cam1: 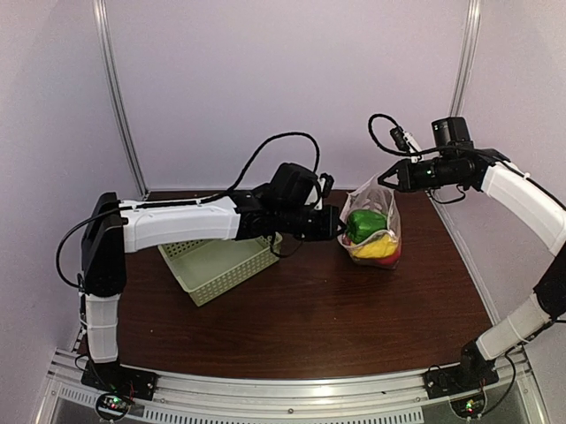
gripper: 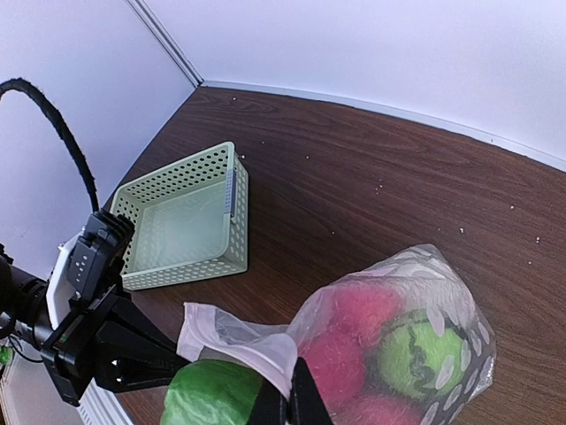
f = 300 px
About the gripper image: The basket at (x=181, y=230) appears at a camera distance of 0.540 metres.
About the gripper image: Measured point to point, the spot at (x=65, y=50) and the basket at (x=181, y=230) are 0.565 metres apart.
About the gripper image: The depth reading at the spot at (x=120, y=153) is 0.765 metres.
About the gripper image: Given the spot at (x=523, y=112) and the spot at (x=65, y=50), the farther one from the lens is the spot at (x=65, y=50).
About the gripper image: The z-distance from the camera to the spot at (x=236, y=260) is 0.419 metres.
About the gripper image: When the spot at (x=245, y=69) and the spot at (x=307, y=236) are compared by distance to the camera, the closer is the spot at (x=307, y=236).
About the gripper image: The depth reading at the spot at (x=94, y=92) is 0.638 metres.
